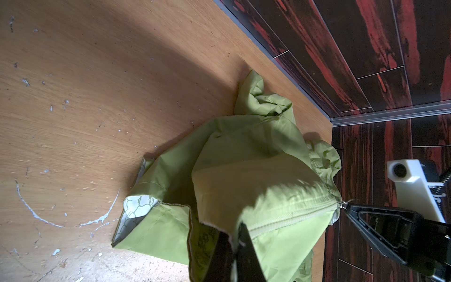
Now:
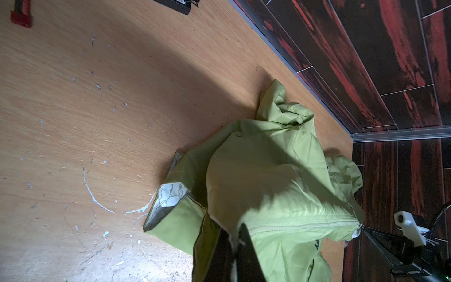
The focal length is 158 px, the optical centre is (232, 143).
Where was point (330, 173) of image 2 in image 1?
[311, 160]
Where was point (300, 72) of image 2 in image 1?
[277, 58]
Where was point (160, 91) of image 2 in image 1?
[112, 84]
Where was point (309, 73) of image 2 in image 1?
[286, 58]
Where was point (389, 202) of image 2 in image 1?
[365, 182]
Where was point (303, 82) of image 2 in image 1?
[280, 67]
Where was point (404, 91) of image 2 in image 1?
[378, 73]
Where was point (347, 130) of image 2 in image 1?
[326, 115]
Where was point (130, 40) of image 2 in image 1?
[64, 22]
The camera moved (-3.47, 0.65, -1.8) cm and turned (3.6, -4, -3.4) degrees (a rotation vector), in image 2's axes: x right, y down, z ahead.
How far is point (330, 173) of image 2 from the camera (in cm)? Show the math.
Match in image 1: (311, 160)
Lens distortion: small
Without the rotation = (311, 160) rotated by (-3.6, 4, 3.4) degrees = (325, 176)
Parallax in x = 325 - 330 = -5 px, too small to triangulate
Estimated depth ~ 52.4 cm
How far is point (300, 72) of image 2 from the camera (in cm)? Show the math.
Match in image 1: (277, 58)
Lens distortion: small, but non-square pixels can throw off triangulation
Estimated depth ~ 54.0 cm
